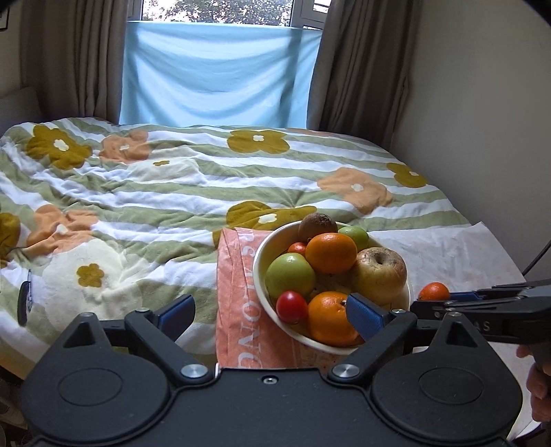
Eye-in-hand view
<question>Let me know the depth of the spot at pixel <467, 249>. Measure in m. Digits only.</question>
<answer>0.427</answer>
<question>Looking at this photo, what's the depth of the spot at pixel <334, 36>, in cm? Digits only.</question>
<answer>104.1</answer>
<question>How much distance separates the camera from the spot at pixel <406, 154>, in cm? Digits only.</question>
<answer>135.5</answer>
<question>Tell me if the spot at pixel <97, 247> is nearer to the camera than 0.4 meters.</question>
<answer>no</answer>
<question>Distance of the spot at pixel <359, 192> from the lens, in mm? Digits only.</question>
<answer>883</answer>
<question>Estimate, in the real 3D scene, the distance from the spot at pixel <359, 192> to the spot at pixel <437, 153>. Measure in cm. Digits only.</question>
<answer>68.2</answer>
